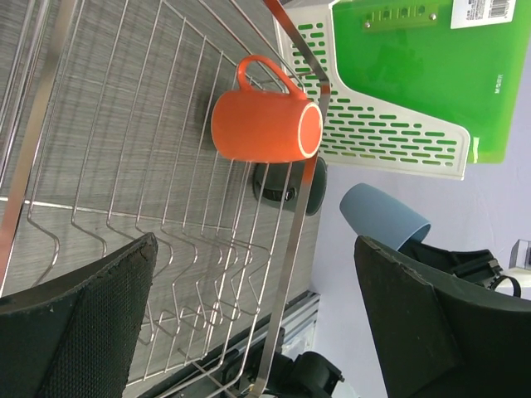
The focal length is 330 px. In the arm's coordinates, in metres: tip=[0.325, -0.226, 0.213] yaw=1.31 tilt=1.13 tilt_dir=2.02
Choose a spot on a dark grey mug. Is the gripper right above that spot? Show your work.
Dark grey mug: pixel (274, 186)
Spot straight below the gripper: (42, 191)
Gap right in the picture ≈ 0.263 m
Gap up in the picture ≈ -0.035 m
Picture right, in the arm's axes = (cos(yaw), sin(yaw)) = (cos(1.31), sin(1.31)) = (0.258, 0.966)
Picture up, in the arm's axes = (-sin(yaw), cos(yaw)) = (-0.966, 0.258)
Move = gap right · picture right + gap up · picture up = 0.263 · (0.258, 0.966) + (-0.035) · (-0.966, 0.258) = (0.102, 0.245) m
Target = tip + move = (0.325, -0.226) + (0.102, 0.245) = (0.427, 0.019) m
Distance to move = √(0.102² + 0.245²) = 0.265 m
Lined up (within 0.02 m)? 0.265 ≥ 0.02, so no
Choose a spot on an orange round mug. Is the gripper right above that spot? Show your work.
Orange round mug: pixel (260, 126)
Spot straight below the gripper: (42, 191)
Gap right in the picture ≈ 0.164 m
Gap up in the picture ≈ 0.048 m
Picture right, in the arm's axes = (cos(yaw), sin(yaw)) = (cos(1.31), sin(1.31)) = (0.258, 0.966)
Picture up, in the arm's axes = (-sin(yaw), cos(yaw)) = (-0.966, 0.258)
Move = gap right · picture right + gap up · picture up = 0.164 · (0.258, 0.966) + 0.048 · (-0.966, 0.258) = (-0.004, 0.171) m
Target = tip + move = (0.325, -0.226) + (-0.004, 0.171) = (0.321, -0.055) m
Distance to move = √((-0.004)² + 0.171²) = 0.171 m
Lined up (within 0.02 m)? 0.171 ≥ 0.02, so no
